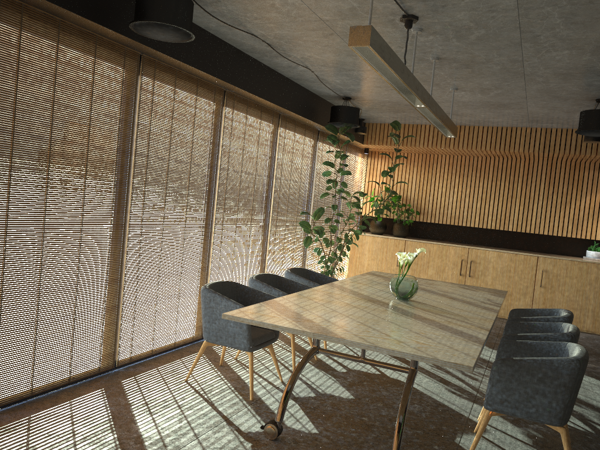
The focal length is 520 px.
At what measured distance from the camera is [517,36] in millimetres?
4678

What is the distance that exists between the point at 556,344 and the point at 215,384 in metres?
3.03

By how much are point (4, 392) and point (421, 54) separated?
4.96 metres

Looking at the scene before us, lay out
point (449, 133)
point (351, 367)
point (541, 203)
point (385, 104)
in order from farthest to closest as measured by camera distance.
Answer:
point (541, 203) > point (385, 104) > point (449, 133) > point (351, 367)

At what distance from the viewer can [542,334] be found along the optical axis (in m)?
4.51

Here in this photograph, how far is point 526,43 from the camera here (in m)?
4.84

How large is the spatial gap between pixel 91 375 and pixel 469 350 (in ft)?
11.1

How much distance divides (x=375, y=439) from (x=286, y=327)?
50.6 inches

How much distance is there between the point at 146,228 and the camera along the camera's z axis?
5.26 meters

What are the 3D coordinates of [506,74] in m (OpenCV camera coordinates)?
(2.36, -1.72, 5.95)

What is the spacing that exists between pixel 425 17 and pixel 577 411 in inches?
161

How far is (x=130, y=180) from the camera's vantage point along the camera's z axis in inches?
197

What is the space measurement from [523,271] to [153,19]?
8101 mm

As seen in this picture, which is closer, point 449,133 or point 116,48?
point 116,48

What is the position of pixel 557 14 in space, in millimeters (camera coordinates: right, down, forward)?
(2042, -1666, 4120)

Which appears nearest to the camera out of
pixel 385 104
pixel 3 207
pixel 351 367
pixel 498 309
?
pixel 3 207

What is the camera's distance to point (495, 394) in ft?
12.5

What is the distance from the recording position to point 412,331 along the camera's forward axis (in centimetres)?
392

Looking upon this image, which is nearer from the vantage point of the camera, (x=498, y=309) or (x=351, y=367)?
(x=498, y=309)

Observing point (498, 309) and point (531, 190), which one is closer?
point (498, 309)

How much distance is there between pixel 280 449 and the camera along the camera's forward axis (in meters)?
3.81

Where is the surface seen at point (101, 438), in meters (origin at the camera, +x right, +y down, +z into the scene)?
(-1.42, 1.53, 3.72)

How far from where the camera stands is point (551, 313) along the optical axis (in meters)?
5.79
